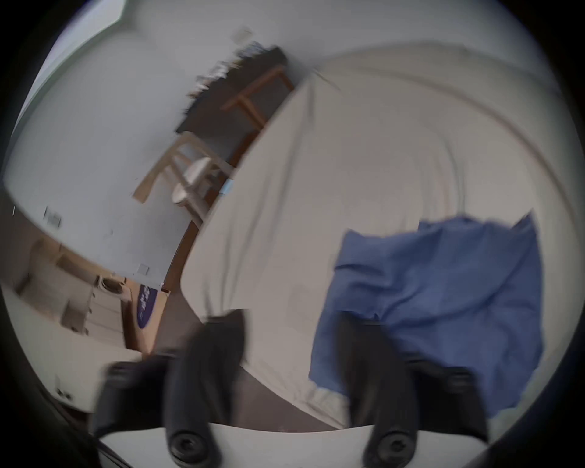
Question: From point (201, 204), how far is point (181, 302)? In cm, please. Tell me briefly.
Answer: Best guess: 94 centimetres.

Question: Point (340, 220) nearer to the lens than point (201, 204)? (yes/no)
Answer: yes

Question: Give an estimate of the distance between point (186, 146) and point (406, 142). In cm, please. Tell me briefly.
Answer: approx 165 centimetres

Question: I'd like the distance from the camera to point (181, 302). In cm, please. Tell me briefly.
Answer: I'd estimate 122 centimetres.

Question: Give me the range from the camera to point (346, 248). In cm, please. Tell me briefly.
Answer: Roughly 19 centimetres.

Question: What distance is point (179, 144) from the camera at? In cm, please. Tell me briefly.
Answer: 70 centimetres, roughly.

